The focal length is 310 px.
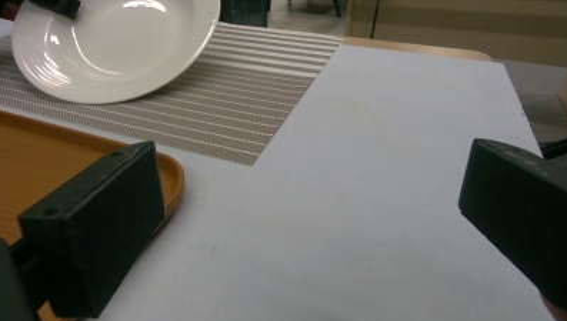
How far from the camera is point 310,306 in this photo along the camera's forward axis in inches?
5.47

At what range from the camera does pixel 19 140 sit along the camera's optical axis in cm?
23.6

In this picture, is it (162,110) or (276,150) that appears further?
(162,110)

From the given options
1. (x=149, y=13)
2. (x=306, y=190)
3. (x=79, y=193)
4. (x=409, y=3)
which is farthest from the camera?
(x=409, y=3)

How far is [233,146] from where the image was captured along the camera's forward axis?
23.4cm

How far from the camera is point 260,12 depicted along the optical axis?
80.56 inches

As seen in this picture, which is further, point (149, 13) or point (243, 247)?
point (149, 13)

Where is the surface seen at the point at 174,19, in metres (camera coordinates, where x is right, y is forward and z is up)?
(-0.117, 0.335, 0.153)

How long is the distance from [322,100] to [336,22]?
2.96 metres

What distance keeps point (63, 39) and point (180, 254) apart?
0.985 feet

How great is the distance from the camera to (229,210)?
185mm

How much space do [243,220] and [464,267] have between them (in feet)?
0.38

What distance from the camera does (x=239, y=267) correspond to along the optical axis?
0.15m

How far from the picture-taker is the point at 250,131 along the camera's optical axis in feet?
0.82

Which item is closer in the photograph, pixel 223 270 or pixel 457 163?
pixel 223 270

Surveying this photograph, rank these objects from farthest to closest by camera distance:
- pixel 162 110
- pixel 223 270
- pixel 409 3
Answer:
pixel 409 3 > pixel 162 110 > pixel 223 270

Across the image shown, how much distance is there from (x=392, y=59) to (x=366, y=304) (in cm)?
30.8

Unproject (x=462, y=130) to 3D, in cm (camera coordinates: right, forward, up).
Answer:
(14.3, 24.4, 2.4)

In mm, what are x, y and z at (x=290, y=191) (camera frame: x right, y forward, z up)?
(5, 195, -20)

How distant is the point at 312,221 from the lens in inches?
6.95

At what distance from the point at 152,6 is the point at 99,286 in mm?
358

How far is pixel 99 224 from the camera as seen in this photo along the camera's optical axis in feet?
0.20

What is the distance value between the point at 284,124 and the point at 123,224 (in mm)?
195
